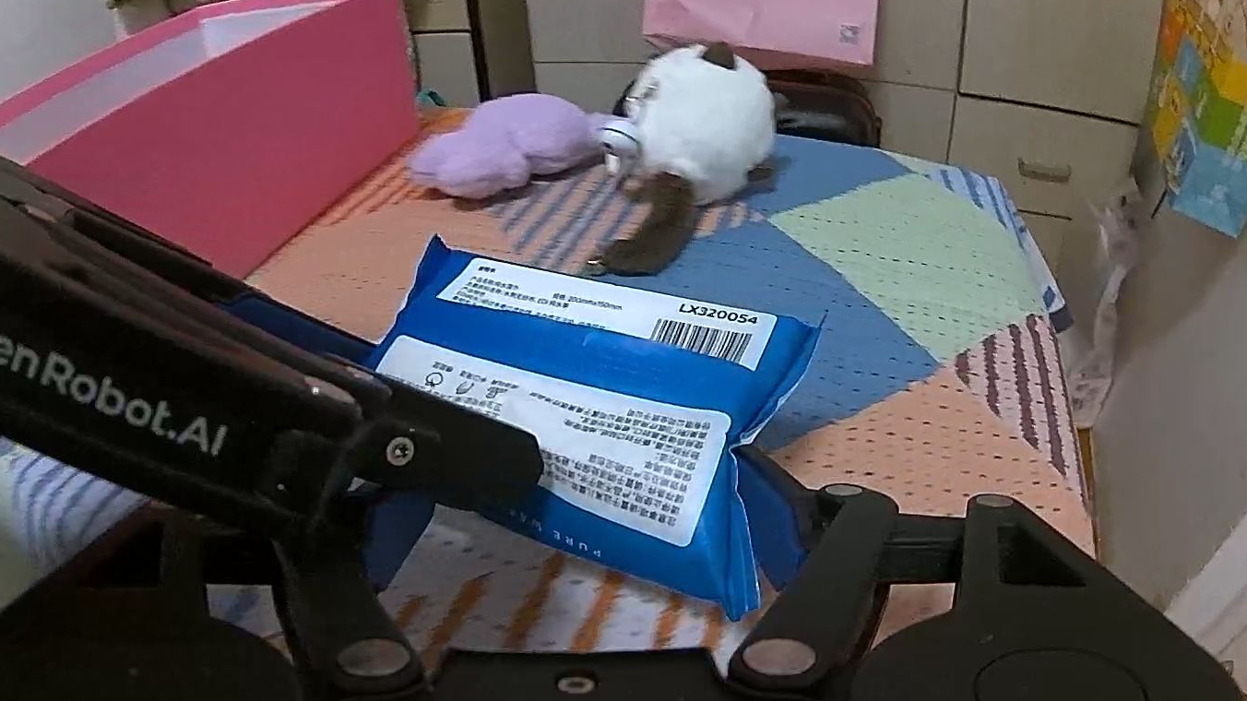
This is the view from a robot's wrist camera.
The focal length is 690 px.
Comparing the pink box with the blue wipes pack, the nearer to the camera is the blue wipes pack.
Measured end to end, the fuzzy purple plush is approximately 10.3 centimeters.
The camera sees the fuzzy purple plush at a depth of 36.1 centimeters.
